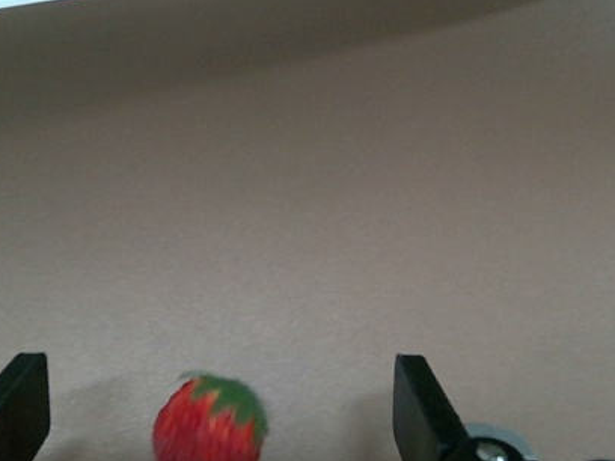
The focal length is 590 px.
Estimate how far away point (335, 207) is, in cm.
21.2
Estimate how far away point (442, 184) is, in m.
0.22
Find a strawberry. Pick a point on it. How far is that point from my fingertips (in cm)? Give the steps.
Where the fingertips would meet: at (222, 367), depth ≈ 16.4 cm
Strawberry: at (213, 425), depth ≈ 16.3 cm
Ahead = object depth - fingertip depth = 16.3 - 16.4 = -0.1 cm
Right of the fingertips ≈ -0.3 cm
Down from the fingertips ≈ 1.6 cm
Total distance = √(ahead² + right² + down²) = √((-0.1)² + (-0.3)² + 1.6²) = 1.6 cm
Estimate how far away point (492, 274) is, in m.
0.20
